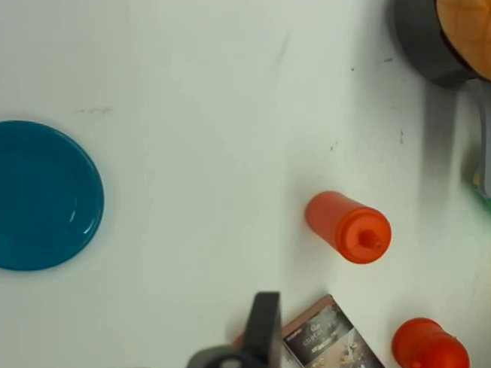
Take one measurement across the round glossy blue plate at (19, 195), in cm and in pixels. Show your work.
Real size ~ 9.8 cm
Edge pixels: (20, 120), (20, 270)
Apparent size = 270 - 120 = 150 px
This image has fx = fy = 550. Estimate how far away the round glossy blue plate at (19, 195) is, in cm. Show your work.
Distance = focal length * real size / apparent size = 550 * 9.8 / 150 = 35.9 cm
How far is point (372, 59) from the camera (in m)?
0.402
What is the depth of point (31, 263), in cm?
37.0
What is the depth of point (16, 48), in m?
0.354
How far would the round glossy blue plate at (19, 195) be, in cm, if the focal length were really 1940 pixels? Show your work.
Distance = focal length * real size / apparent size = 1940 * 9.8 / 150 = 126.7 cm
